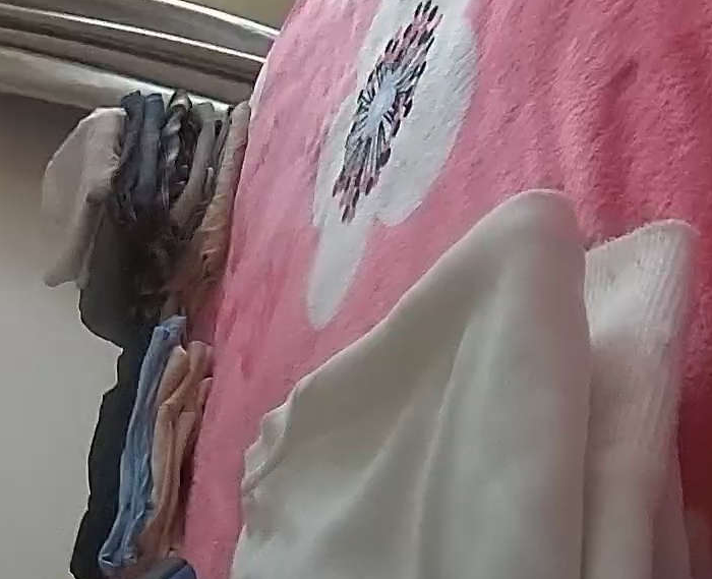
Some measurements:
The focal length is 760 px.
1. which one closer to camera, pixel x=327, y=149 or pixel x=74, y=516?
pixel x=327, y=149
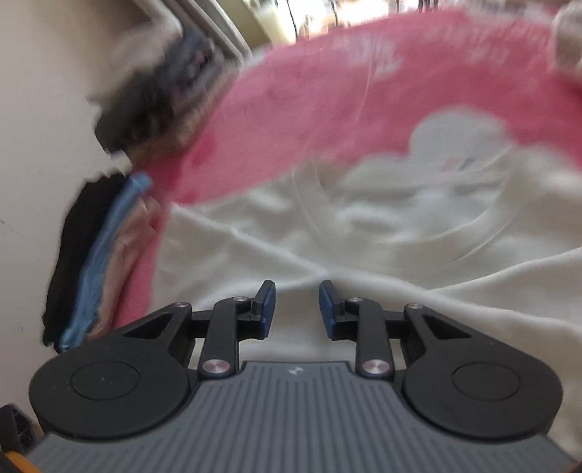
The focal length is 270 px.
2. which one closer to camera, pixel x=394, y=327 or pixel x=437, y=163?
pixel x=394, y=327
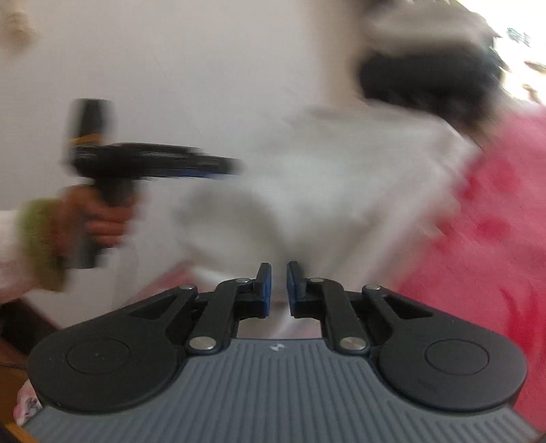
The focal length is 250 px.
3. which one closer to camera, pixel x=426, y=34 or pixel x=397, y=301?
pixel x=397, y=301
